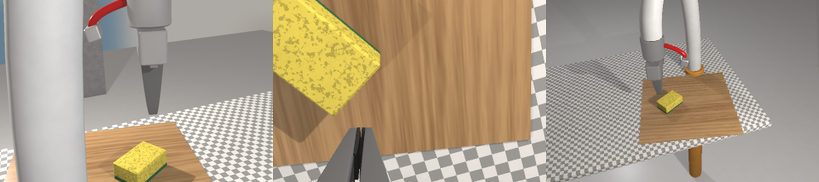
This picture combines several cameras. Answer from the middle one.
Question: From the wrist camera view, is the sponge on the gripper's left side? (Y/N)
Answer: Y

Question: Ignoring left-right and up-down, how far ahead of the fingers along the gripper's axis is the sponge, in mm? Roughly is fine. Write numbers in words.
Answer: Sixty-three millimetres

